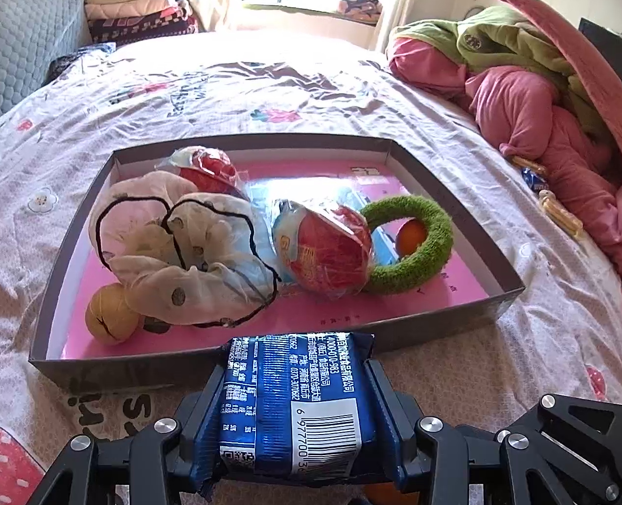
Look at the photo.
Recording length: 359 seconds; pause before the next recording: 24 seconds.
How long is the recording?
The recording is 359 seconds long.

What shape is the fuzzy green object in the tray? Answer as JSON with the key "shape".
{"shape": "ring"}

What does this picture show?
A black gripper holds a packaged item in front of a shallow tray of assorted small objects on a bed.

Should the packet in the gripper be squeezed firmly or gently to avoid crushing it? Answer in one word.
Gently

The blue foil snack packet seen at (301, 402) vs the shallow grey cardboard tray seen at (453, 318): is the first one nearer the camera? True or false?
True.

